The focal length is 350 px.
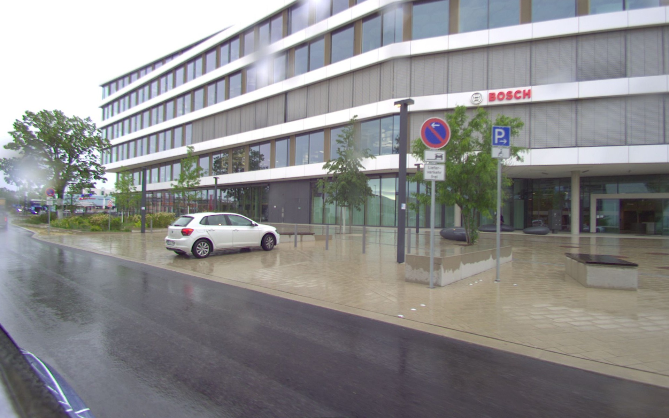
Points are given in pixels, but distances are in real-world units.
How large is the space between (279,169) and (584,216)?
89.5 ft

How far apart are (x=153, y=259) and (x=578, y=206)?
27553 mm

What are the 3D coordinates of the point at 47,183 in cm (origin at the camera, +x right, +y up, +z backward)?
(-3536, 300, -4369)

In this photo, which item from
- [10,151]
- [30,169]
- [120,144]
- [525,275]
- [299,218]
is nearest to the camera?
[525,275]

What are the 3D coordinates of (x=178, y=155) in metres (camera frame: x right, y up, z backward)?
(-20.93, 7.07, -48.15)

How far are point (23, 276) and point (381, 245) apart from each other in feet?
39.4

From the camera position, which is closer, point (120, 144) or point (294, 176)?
point (294, 176)

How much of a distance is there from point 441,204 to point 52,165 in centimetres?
4612

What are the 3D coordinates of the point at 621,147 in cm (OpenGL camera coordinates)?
(1827, 367, -2173)

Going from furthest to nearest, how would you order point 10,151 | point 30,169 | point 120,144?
point 120,144
point 30,169
point 10,151

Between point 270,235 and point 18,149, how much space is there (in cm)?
4190

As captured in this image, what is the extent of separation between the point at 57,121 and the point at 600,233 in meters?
57.0

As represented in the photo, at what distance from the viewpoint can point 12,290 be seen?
6952 mm

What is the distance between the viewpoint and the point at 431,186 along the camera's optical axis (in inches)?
634

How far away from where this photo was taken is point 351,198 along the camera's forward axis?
21.1 meters

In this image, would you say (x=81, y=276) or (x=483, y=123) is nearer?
(x=483, y=123)

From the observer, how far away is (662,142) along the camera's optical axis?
838 inches

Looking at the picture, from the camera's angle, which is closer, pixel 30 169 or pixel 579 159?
pixel 579 159

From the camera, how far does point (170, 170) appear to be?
5317cm

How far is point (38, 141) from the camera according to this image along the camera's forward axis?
39469 mm

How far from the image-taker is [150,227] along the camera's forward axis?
77.1ft

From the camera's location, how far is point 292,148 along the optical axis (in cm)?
3477

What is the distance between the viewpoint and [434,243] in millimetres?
16389
